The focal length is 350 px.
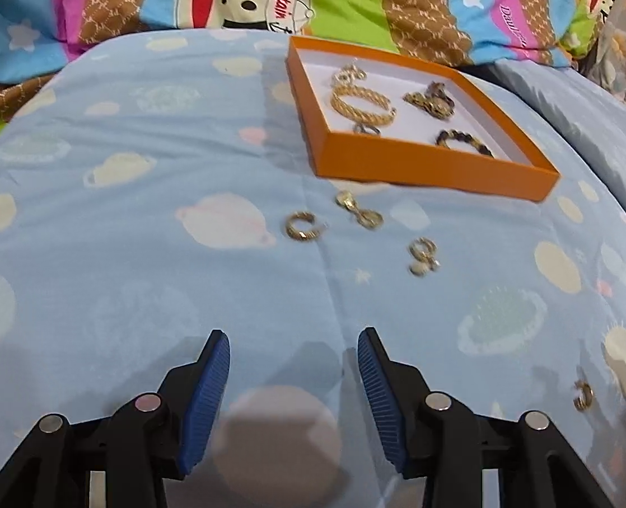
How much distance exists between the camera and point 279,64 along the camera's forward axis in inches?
12.41

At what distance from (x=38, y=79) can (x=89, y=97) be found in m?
0.292

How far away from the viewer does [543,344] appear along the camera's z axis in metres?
0.158

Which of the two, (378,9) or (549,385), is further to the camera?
(378,9)

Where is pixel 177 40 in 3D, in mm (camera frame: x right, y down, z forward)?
(-159, -257, 332)

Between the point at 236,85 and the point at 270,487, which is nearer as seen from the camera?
the point at 270,487

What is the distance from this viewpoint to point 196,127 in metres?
0.218

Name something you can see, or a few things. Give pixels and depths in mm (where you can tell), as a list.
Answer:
- blue bedspread (135, 229): 156 mm
- shallow orange tray (425, 160): 201 mm
- dark beaded bracelet (462, 142)
- gold rope bracelet (361, 108)

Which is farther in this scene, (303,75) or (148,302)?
(303,75)

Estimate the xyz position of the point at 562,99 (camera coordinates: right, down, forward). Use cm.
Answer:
(43.0, -25.6, 42.8)

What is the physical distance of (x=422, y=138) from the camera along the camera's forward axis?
0.269 meters

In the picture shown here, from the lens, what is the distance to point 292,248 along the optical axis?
0.169m

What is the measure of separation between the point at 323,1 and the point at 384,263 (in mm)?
497

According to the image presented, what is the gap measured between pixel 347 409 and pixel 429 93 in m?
0.333

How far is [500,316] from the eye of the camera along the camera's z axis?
16.6 centimetres

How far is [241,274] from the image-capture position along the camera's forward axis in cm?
15.4

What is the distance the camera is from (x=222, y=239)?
16.4cm

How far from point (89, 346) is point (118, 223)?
6.8 centimetres
